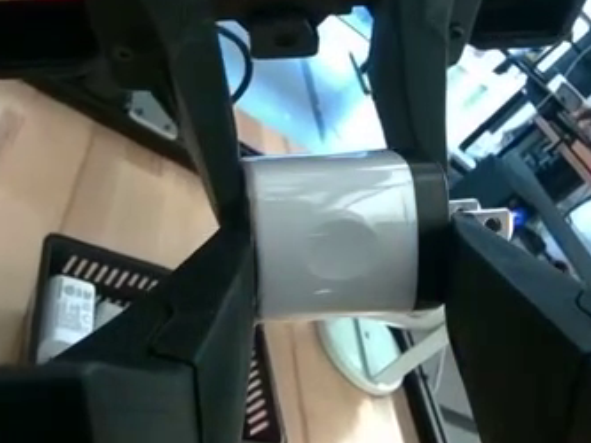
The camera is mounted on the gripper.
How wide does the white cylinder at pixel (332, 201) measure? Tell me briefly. Somewhere near 2.8 centimeters.
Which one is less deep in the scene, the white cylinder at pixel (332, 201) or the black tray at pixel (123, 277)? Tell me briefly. Going with the white cylinder.
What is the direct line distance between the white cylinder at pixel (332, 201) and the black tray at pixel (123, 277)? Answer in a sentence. It comes to 29.6 centimeters.
